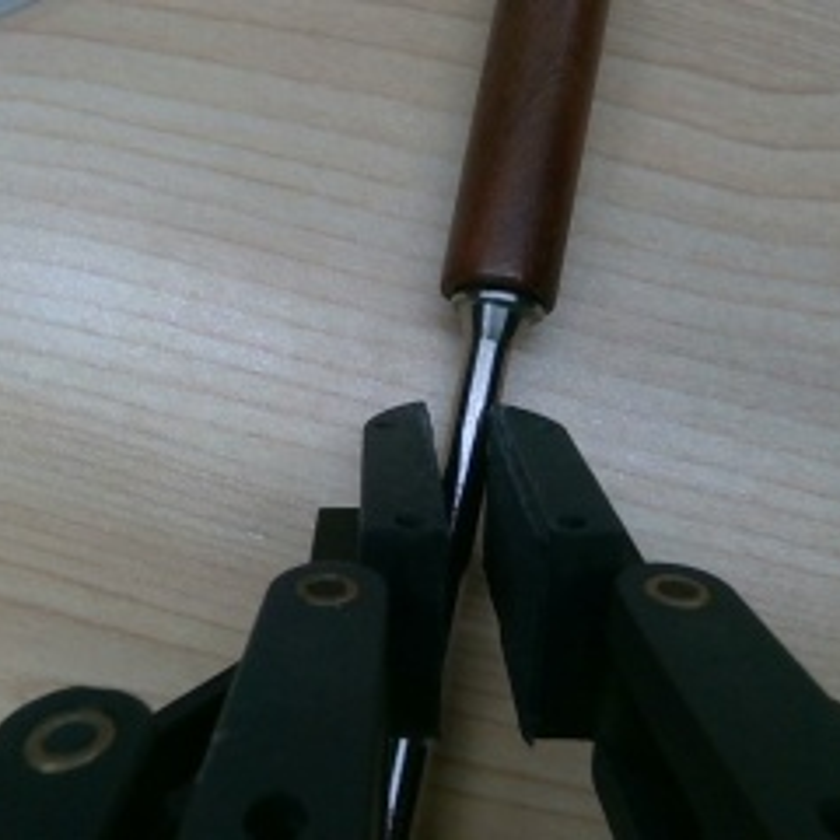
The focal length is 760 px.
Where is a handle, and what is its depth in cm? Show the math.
Pixel: (526, 138)
Endpoints: (471, 139), (578, 158)
Apparent span = √((578 − 471)² + (158 − 139)²) = 109 px
True span ≈ 1.3 cm
Distance = focal length × true span / apparent span = 760 × 1.3 / 109 = 9.1 cm
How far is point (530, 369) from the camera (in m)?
0.12
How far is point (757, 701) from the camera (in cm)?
5.5
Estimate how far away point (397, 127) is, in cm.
12.8
